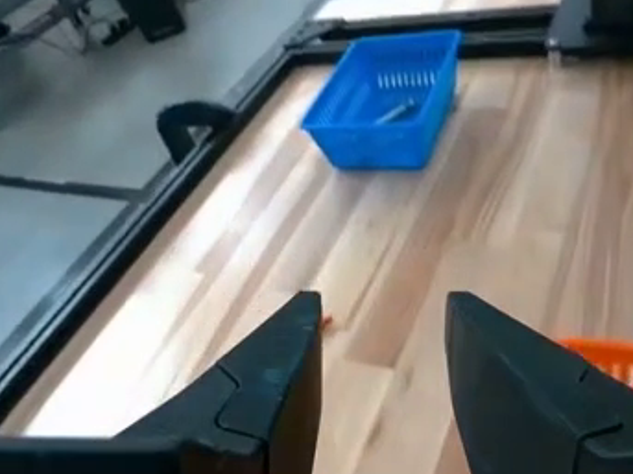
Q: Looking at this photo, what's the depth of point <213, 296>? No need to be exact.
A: Roughly 48 cm.
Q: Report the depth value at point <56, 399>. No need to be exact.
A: Roughly 45 cm.
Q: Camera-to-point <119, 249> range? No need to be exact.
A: Roughly 54 cm.
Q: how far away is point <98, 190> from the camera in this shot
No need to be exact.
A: Roughly 240 cm.
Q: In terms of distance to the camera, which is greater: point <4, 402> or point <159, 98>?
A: Point <159, 98>.
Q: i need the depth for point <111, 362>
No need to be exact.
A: Roughly 46 cm.
